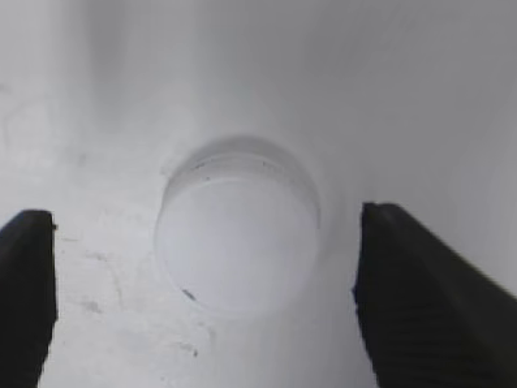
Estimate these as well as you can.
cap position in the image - (237, 221)
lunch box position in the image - no lunch box visible
